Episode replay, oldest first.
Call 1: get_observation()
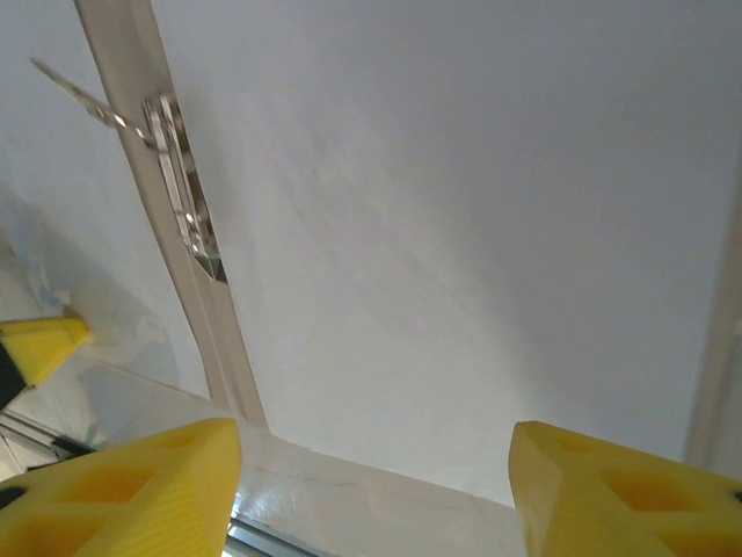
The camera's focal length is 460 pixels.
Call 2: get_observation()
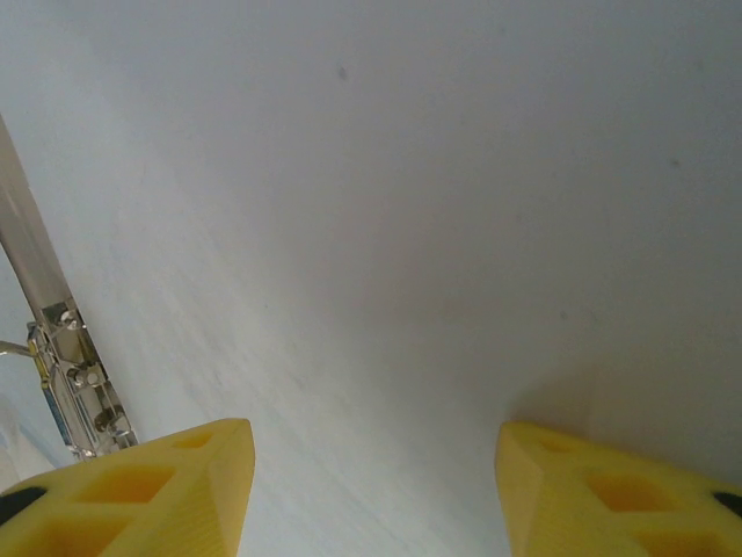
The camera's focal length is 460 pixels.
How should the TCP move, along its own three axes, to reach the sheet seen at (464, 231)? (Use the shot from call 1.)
Right by 0.034m / up by 0.011m / forward by 0.093m
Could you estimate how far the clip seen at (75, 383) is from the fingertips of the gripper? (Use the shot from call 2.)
Approx. 0.149m
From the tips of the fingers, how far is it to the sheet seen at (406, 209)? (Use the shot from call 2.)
Approx. 0.048m
